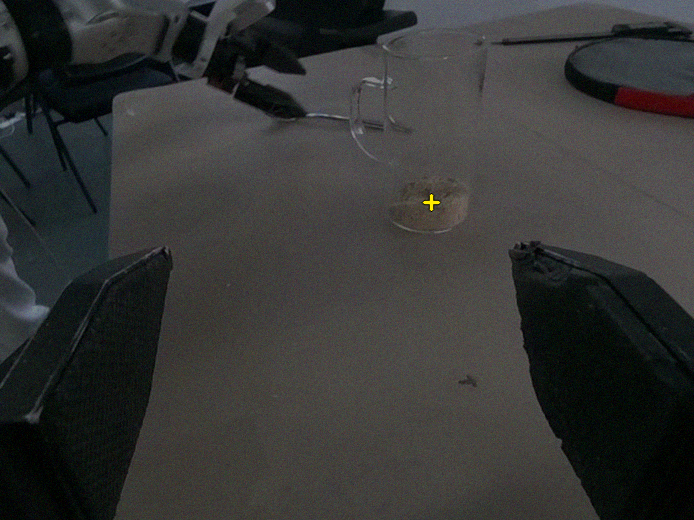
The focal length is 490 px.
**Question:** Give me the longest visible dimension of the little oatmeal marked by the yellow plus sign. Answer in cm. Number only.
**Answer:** 5.4

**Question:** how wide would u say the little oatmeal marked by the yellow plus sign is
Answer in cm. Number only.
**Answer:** 3.8

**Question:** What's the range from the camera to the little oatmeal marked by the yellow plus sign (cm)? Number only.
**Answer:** 32.7

